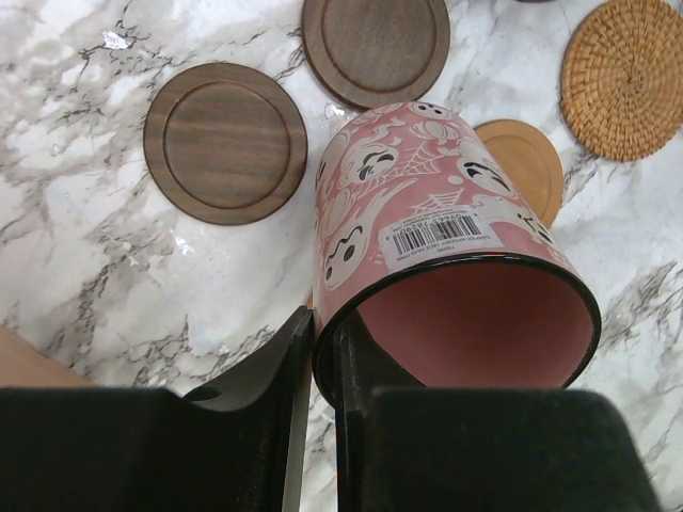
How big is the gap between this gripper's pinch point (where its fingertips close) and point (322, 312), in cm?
2.9

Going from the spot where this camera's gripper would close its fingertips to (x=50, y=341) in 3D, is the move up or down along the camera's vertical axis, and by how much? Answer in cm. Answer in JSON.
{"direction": "down", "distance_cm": 2.8}

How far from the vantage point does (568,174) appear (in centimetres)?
29.1

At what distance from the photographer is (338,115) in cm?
25.1

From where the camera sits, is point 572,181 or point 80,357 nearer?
point 80,357

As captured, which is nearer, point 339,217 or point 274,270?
point 339,217

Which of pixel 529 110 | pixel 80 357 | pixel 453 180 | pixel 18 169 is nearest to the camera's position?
pixel 453 180

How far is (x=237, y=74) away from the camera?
0.23 metres

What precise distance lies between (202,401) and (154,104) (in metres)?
0.21

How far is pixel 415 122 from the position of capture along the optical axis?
163 mm

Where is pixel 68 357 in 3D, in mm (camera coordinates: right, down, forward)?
(-162, 56, 243)

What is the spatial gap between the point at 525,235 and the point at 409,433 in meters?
0.09

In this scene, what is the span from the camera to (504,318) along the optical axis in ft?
0.53

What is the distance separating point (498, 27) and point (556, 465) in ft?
0.97

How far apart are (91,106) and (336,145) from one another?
142 millimetres

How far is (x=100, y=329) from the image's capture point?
0.800 ft

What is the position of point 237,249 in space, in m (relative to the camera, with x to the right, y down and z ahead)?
(-0.065, -0.008, 0.252)

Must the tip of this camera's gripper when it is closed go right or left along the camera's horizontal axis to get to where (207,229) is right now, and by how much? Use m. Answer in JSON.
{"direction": "left", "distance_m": 0.074}

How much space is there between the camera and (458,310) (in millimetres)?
176

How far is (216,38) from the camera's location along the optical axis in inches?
9.06

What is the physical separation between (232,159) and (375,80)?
96 mm

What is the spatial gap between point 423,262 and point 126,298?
0.21 metres

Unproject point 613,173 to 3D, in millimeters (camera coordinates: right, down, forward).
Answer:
(193, -64, 298)

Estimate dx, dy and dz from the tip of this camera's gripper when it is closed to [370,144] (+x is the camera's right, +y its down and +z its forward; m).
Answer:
(0.017, -0.063, 0.011)

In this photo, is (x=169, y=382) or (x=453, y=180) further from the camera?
(x=169, y=382)

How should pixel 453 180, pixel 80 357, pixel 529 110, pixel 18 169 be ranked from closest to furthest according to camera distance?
1. pixel 453 180
2. pixel 18 169
3. pixel 80 357
4. pixel 529 110

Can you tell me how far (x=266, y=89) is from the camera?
0.23 m
